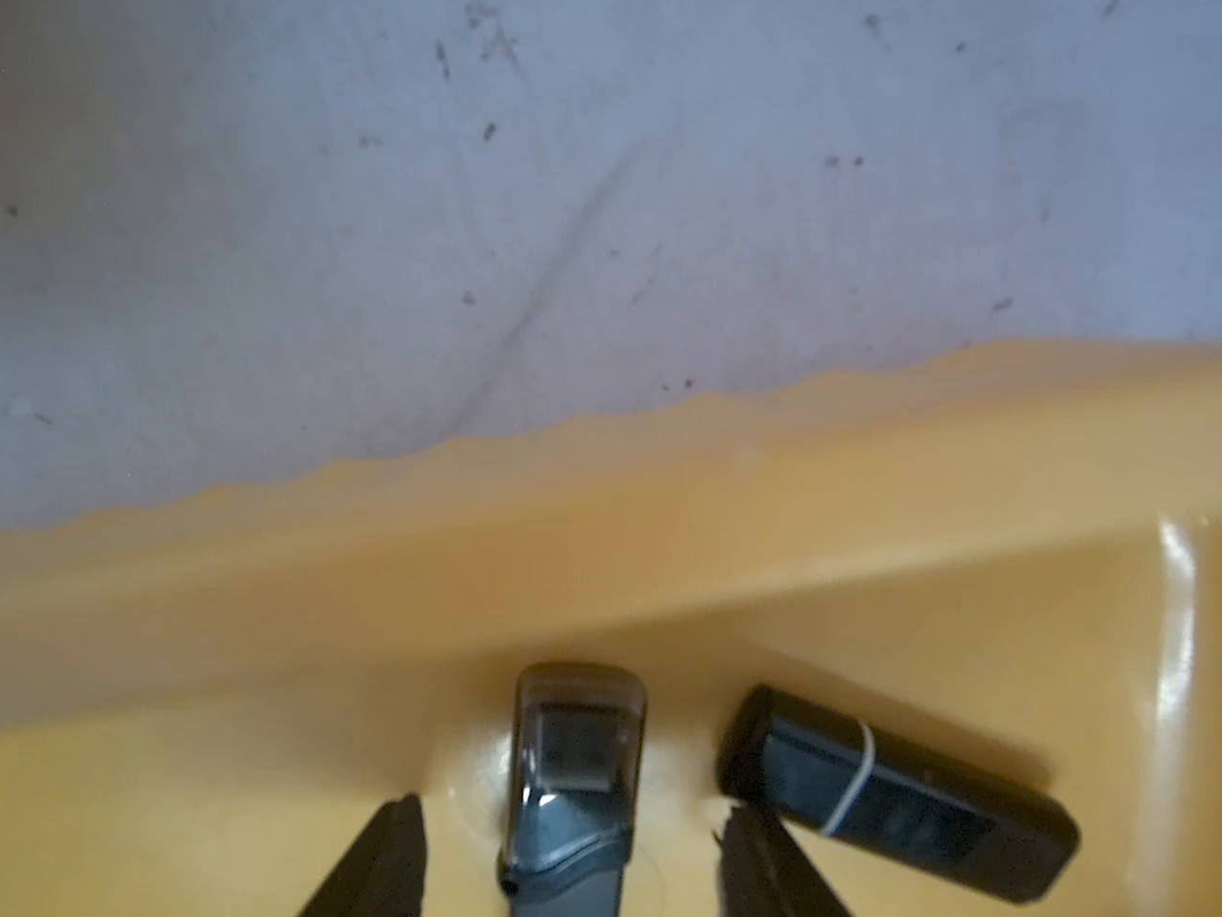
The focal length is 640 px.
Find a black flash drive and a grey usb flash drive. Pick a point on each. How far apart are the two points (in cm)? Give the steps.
Black flash drive: at (900, 804), depth ≈ 9.4 cm
Grey usb flash drive: at (563, 863), depth ≈ 9.8 cm
Offset in the image plane ≈ 5.1 cm
Depth offset = 9.8 − 9.4 = 0.4 cm
Distance = √(offset in the image plane² + depth offset²) = √(5.1² + 0.4²) = 5.1 cm
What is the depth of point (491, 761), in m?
0.102
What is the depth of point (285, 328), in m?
0.086
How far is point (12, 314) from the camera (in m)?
0.086
